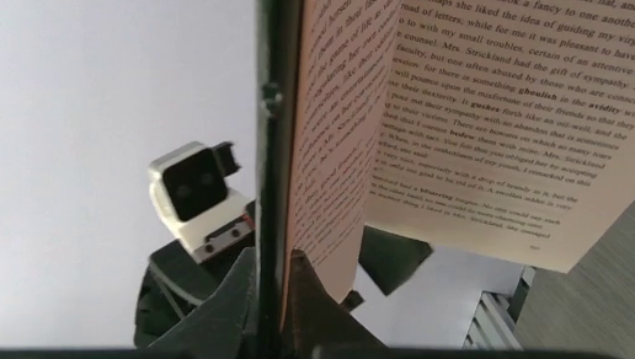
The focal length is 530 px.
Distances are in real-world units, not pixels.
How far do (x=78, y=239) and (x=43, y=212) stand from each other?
0.056m

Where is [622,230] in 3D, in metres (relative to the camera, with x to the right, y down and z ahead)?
(0.278, 0.047, 0.503)

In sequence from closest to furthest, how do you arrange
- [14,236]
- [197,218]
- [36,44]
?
1. [197,218]
2. [36,44]
3. [14,236]

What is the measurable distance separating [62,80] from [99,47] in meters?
0.062

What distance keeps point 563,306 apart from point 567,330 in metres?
0.026

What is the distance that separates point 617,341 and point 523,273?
8.55 inches

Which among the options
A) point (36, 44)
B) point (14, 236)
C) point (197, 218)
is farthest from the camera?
point (14, 236)

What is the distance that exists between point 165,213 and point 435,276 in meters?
0.488

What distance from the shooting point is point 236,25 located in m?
0.605

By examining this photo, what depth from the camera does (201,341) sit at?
0.261 feet

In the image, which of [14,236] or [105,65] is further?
[14,236]

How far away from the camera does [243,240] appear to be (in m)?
0.338

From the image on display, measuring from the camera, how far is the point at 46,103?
620 millimetres

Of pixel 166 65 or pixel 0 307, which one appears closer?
pixel 166 65

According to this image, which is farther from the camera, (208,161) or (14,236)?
(14,236)

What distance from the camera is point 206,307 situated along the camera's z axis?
9.5cm

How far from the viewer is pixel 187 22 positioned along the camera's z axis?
60.0cm

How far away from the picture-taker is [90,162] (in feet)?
2.129

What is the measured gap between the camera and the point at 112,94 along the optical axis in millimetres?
622

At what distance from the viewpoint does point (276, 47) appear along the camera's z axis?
0.070 m

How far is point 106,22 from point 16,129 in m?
0.178

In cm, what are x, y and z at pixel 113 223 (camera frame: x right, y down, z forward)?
(-26.7, 5.7, 67.9)

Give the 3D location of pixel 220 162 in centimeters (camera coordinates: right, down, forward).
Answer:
(-6.5, -1.1, 35.5)
